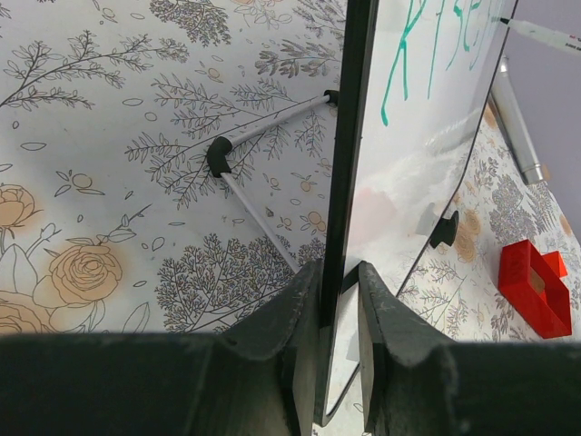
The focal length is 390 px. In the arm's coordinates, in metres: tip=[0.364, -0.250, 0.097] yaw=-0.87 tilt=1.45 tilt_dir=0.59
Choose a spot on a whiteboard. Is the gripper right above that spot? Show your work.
Whiteboard: at (438, 38)
Spot straight below the gripper: (337, 271)
Offset right in the picture ≈ -0.008 m (as if seen from straight overhead; perspective puts the point's pixel right of the landing spot)
Offset up in the picture ≈ 0.065 m
Picture right, in the arm's axes = (cos(yaw), sin(yaw)) = (cos(-0.87), sin(-0.87)) = (0.645, -0.764)
Picture up, in the arm's axes = (-sin(yaw), cos(yaw)) = (0.764, 0.645)
Move = offset right × picture right + offset up × picture up = -0.008 × (0.645, -0.764) + 0.065 × (0.764, 0.645) = (0.045, 0.048) m
New position = tip + move = (0.364, -0.250) + (0.045, 0.048) = (0.409, -0.202) m
Length of the move = √(0.045² + 0.048²) = 0.066 m
Lined up (within 0.02 m)? 0.066 ≥ 0.02, so no
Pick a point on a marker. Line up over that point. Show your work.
Marker: at (558, 40)
Spot straight below the gripper: (337, 271)
Offset right in the picture ≈ 0.118 m
Offset up in the picture ≈ 0.168 m
Picture right, in the arm's axes = (cos(yaw), sin(yaw)) = (cos(-0.87), sin(-0.87)) = (0.645, -0.764)
Picture up, in the arm's axes = (-sin(yaw), cos(yaw)) = (0.764, 0.645)
Move = offset right × picture right + offset up × picture up = 0.118 × (0.645, -0.764) + 0.168 × (0.764, 0.645) = (0.204, 0.018) m
New position = tip + move = (0.364, -0.250) + (0.204, 0.018) = (0.568, -0.232) m
Length of the move = √(0.204² + 0.018²) = 0.205 m
Lined up already (within 0.02 m)? 0.205 ≥ 0.02, so no
